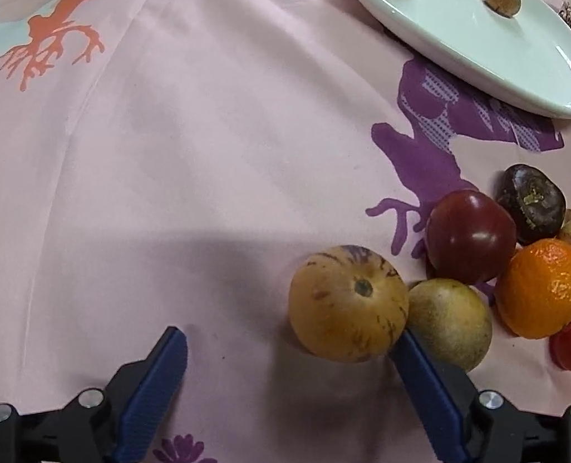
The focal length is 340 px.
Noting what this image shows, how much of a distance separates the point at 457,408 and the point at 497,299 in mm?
83

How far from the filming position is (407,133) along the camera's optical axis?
16.7 centimetres

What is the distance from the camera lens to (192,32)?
7.25 inches

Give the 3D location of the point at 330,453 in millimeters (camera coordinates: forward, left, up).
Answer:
(112, -17, -86)

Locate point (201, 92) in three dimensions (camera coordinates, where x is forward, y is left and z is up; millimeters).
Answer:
(166, 44, 73)

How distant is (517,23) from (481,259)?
0.294 metres

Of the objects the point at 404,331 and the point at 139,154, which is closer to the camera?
the point at 404,331

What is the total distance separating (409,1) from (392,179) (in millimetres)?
177

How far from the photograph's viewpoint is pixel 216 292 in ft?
0.433

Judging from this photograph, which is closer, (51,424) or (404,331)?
(51,424)

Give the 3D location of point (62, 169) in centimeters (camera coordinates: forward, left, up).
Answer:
(14.3, 11.1, 3.2)

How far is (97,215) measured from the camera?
0.137 metres

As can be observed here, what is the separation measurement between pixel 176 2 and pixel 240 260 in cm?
19.5

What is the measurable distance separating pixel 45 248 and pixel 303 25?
0.194 meters

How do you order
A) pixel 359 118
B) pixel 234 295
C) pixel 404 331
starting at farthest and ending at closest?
pixel 359 118
pixel 234 295
pixel 404 331

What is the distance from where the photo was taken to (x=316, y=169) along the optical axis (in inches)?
6.12

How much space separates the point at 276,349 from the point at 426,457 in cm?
8.1

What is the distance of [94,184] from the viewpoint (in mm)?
142

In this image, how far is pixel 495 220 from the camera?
0.387 ft

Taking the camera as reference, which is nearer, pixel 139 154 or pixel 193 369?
pixel 193 369

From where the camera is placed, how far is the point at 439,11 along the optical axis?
0.711 feet

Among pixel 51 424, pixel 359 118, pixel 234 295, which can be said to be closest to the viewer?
pixel 51 424

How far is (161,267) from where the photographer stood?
0.133 m
